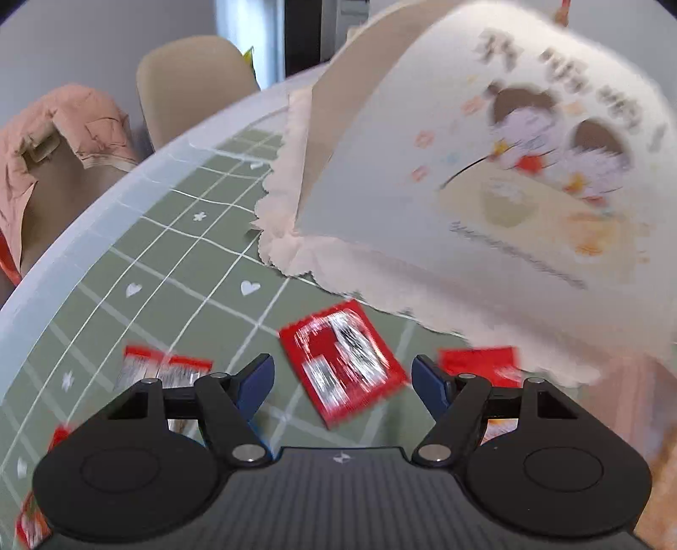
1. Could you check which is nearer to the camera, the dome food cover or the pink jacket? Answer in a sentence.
Of the pink jacket and the dome food cover, the one nearer the lens is the dome food cover.
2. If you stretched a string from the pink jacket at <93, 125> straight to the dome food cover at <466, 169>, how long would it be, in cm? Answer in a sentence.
The Euclidean distance from the pink jacket to the dome food cover measures 93.7 cm.
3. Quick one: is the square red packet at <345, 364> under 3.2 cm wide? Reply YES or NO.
NO
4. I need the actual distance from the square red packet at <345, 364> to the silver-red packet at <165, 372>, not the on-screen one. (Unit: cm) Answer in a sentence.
The estimated distance from the silver-red packet at <165, 372> to the square red packet at <345, 364> is 11.3 cm.
